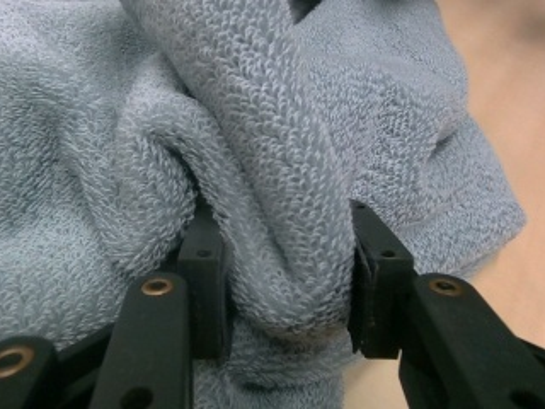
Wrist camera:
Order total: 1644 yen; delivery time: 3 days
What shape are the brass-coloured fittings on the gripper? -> Round, like small rings.
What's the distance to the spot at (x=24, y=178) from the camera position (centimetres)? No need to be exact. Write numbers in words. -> ten centimetres
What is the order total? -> The order total is 1644 yen.
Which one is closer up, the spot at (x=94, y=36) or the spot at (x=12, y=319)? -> the spot at (x=12, y=319)
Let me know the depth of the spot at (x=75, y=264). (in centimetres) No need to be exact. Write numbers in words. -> nine centimetres
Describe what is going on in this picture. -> A black two-fingered gripper is closed around a fold of grey-blue terry cloth. The cloth is bunched up and fills most of the view. A light tan surface shows along the right side.
